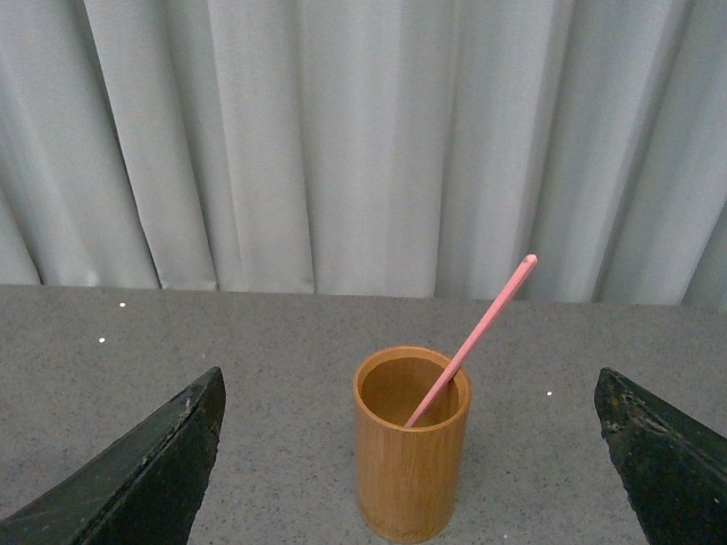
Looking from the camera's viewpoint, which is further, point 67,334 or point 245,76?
point 67,334

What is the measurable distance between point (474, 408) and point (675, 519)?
393 millimetres

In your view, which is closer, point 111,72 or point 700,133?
point 111,72

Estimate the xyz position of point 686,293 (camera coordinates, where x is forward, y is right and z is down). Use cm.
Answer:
(63.9, 46.1, 2.2)

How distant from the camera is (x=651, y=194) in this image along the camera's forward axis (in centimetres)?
58.8

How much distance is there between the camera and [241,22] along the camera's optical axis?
46.1 cm

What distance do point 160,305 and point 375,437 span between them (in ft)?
1.397

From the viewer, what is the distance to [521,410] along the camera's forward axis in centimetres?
45.3

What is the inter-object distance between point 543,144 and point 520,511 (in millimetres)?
403

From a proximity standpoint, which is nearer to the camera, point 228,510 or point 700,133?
point 228,510

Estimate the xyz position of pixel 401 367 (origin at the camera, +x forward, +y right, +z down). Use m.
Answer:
(0.342, 0.028, 0.068)

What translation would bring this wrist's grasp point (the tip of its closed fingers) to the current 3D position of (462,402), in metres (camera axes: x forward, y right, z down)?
(0.197, 0.057, 0.060)

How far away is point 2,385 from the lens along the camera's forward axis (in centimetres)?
48.4

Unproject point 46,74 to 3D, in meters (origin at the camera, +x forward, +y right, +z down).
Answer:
(0.500, -0.355, -0.228)

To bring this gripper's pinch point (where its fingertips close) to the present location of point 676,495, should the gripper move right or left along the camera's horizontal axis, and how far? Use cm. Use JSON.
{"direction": "right", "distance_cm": 4.6}

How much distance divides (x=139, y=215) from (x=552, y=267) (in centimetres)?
56.5

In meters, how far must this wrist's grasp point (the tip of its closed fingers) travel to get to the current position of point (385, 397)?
0.258

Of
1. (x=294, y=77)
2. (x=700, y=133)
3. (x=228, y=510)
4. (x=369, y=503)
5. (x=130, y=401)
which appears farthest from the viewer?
(x=700, y=133)

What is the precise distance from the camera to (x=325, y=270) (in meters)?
0.639

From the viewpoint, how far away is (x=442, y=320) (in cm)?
58.3

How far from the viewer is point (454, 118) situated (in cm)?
53.5

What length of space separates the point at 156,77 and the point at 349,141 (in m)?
0.224

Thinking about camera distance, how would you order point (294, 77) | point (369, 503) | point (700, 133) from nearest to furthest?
1. point (369, 503)
2. point (294, 77)
3. point (700, 133)

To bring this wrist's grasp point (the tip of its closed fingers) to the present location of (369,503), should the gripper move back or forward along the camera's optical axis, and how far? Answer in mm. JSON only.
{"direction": "forward", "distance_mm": 234}

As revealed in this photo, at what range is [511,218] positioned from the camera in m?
0.583

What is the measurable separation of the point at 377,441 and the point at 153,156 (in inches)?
17.05

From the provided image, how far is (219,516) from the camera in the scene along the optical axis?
0.358 metres
